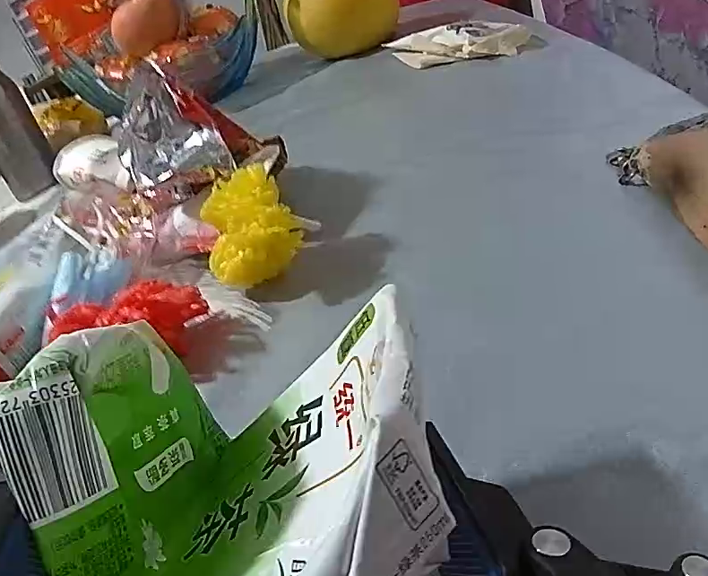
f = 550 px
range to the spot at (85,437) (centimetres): 8.9
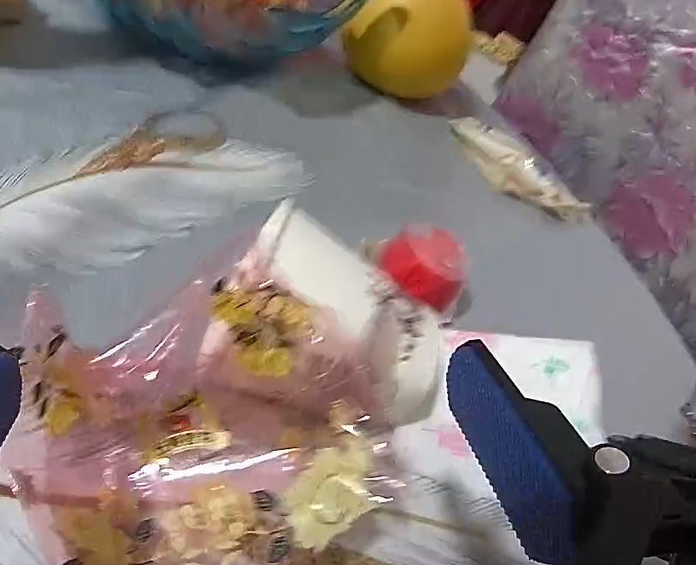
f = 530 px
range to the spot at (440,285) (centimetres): 26.5
